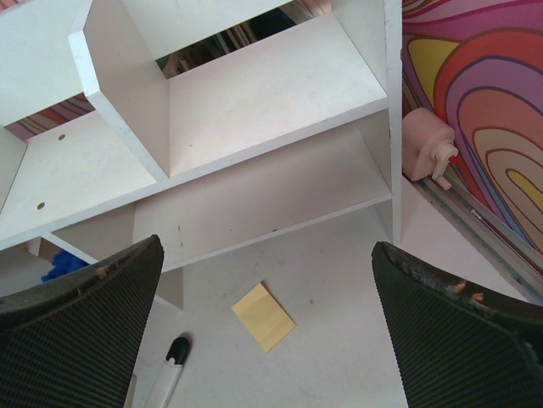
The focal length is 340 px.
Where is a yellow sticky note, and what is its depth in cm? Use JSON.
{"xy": [259, 312], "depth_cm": 44.7}
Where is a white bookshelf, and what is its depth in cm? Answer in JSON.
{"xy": [270, 140], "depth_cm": 26.3}
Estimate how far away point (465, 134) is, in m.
0.43
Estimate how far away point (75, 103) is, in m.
0.62
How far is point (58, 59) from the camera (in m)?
0.32
